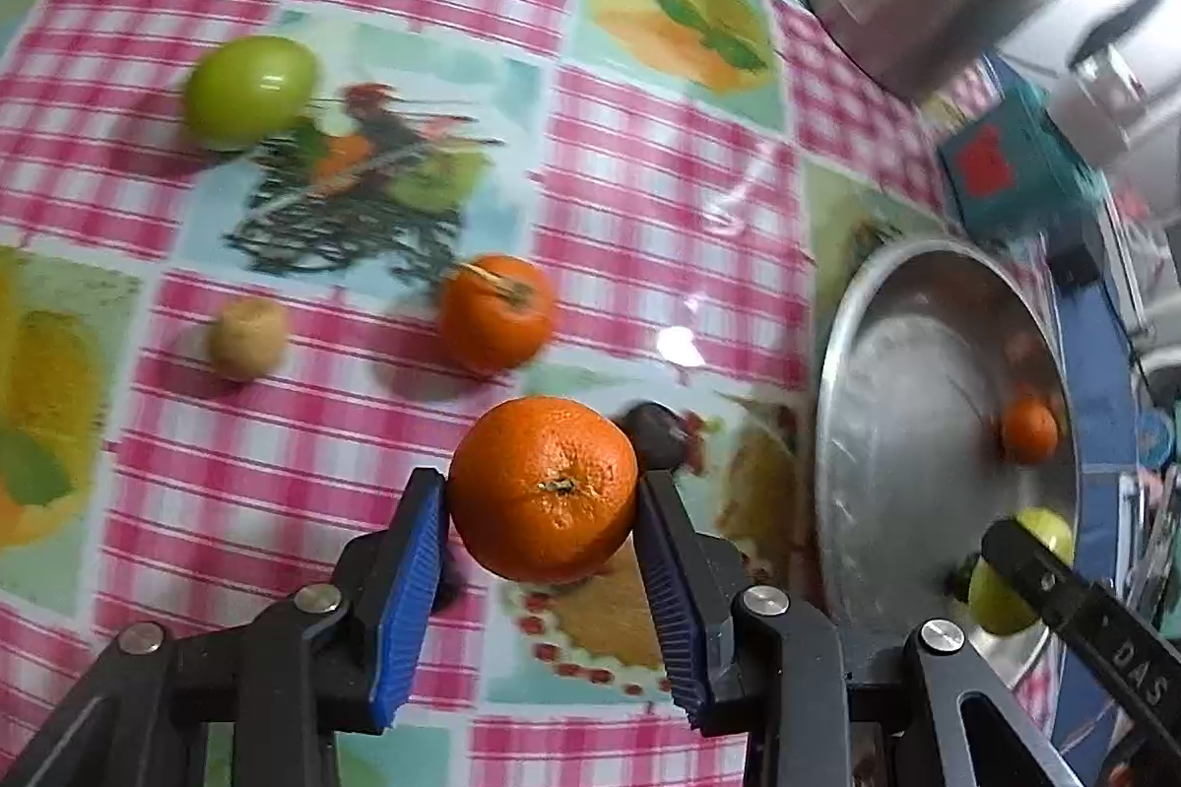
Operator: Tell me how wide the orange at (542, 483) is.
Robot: My estimate is 3.7cm.
